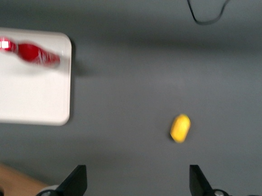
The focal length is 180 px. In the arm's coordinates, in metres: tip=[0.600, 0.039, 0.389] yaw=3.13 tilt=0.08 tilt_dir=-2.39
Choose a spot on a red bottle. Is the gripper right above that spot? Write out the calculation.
Red bottle: pixel (31, 52)
Going straight down, the gripper lands at: (136, 116)
Offset right in the image ≈ -0.240 m
Offset up in the image ≈ 0.172 m
Image right, in the arm's axes = (cos(yaw), sin(yaw)) = (cos(3.13), sin(3.13)) = (-1.000, 0.012)
Image up, in the arm's axes = (-sin(yaw), cos(yaw)) = (-0.012, -1.000)
Move = offset right · image right + offset up · image up = -0.240 · (-1.000, 0.012) + 0.172 · (-0.012, -1.000) = (0.238, -0.175) m
New position = tip + move = (0.600, 0.039) + (0.238, -0.175) = (0.838, -0.136) m
Length of the move = √(0.238² + (-0.175)²) = 0.295 m
Lined up (within 0.02 m)? 0.295 ≥ 0.02, so no
